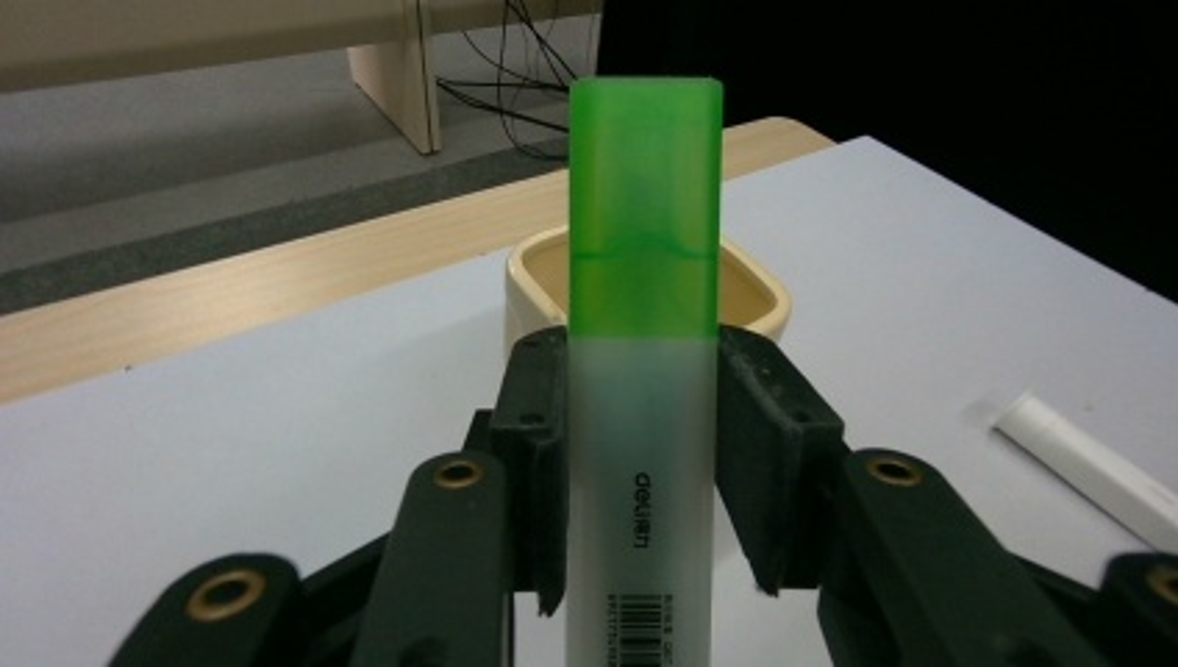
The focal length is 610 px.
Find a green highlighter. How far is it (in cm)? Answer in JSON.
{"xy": [643, 145], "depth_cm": 8.0}
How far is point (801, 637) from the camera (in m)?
0.241
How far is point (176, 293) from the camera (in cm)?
37.5
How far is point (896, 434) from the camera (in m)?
0.320
